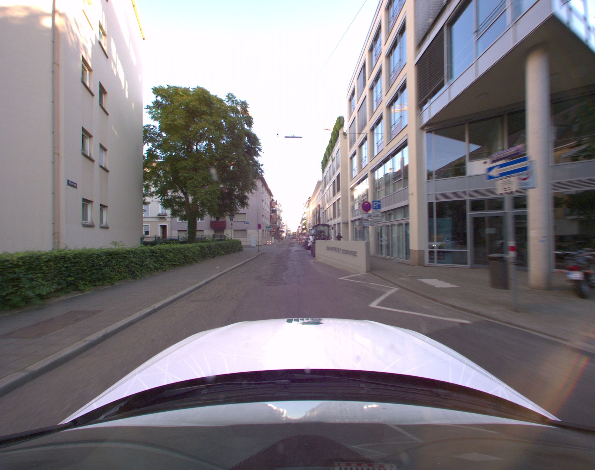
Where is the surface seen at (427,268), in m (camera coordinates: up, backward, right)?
(-1.44, -9.25, 5.21)

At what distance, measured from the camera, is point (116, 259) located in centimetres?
715

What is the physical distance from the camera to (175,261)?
10723 millimetres

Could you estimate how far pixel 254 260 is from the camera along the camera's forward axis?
14826mm

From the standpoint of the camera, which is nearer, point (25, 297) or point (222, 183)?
point (25, 297)

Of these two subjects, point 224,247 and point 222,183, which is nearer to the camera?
point 222,183

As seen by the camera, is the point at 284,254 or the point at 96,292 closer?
the point at 96,292

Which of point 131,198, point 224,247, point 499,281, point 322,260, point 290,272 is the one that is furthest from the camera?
point 224,247

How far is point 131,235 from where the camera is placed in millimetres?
14669

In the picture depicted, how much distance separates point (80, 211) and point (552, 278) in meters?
16.6

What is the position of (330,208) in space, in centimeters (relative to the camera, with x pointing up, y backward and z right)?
(414, -3704, 474)

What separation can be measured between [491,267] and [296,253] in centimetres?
1391

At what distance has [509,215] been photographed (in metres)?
9.04

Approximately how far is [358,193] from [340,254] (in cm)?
1103

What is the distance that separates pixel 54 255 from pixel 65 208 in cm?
348

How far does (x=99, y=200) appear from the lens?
10014 millimetres

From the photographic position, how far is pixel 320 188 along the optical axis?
49.7 metres

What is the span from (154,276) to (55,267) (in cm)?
325

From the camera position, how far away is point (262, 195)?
131ft

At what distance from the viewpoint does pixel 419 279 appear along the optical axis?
750cm

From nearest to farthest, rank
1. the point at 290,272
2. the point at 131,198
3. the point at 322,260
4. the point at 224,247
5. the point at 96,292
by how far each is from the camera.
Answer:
1. the point at 96,292
2. the point at 290,272
3. the point at 322,260
4. the point at 131,198
5. the point at 224,247

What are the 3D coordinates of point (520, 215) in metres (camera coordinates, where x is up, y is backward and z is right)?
(1.13, -13.95, 13.69)

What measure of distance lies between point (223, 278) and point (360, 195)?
1635cm
